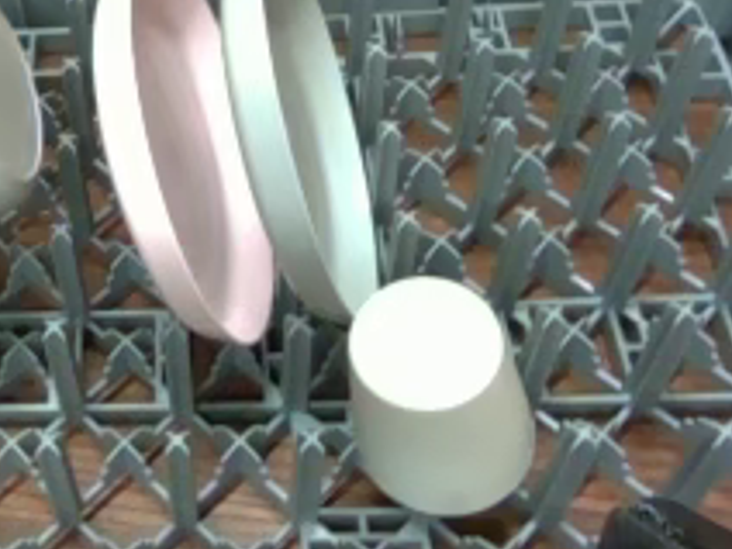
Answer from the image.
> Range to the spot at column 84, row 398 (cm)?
Somewhere near 53.4 cm.
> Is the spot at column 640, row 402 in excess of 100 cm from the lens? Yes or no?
No
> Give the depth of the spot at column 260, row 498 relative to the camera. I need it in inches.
It's roughly 20.7 in from the lens.
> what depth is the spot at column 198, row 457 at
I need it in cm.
Maybe 53.0 cm.
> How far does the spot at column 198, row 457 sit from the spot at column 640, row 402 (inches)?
About 7.9 in.
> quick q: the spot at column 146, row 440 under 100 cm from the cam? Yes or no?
Yes
